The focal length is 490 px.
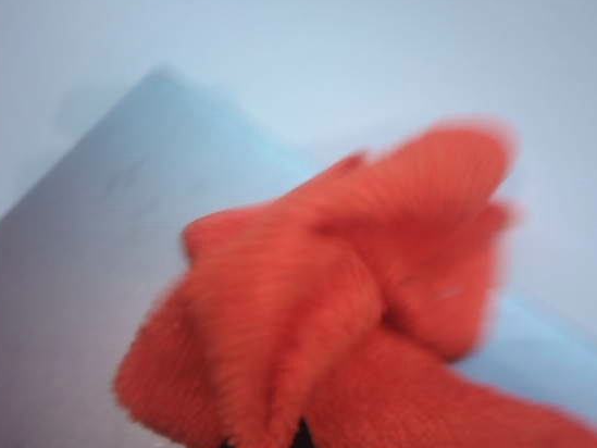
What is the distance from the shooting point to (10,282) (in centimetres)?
20.2

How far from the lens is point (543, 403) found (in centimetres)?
16.2

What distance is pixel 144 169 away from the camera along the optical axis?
0.215 meters

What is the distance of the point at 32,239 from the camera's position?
20.8cm

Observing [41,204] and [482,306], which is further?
[41,204]

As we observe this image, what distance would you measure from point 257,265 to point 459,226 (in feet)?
0.277

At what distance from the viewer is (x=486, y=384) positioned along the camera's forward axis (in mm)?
168

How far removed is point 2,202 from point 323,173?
0.152m

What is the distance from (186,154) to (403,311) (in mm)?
114

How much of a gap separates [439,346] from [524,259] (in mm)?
64

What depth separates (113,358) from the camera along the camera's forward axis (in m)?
0.186

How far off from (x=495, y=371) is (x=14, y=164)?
0.762 feet

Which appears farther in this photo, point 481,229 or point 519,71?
point 519,71

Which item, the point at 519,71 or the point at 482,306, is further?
the point at 519,71

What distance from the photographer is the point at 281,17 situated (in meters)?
0.263

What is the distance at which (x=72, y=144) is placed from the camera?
24.7 centimetres

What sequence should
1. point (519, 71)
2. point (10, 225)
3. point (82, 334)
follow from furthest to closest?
point (519, 71) → point (10, 225) → point (82, 334)

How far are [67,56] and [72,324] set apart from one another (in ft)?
0.493

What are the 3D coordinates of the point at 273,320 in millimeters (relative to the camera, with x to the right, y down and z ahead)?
(-6, 25, 128)

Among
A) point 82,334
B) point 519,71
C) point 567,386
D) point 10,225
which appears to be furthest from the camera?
point 519,71

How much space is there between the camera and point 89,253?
20.3 cm

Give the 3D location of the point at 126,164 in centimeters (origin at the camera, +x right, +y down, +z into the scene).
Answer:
(-7.4, -2.5, 21.7)

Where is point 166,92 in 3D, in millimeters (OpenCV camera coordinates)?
(-60, -60, 229)
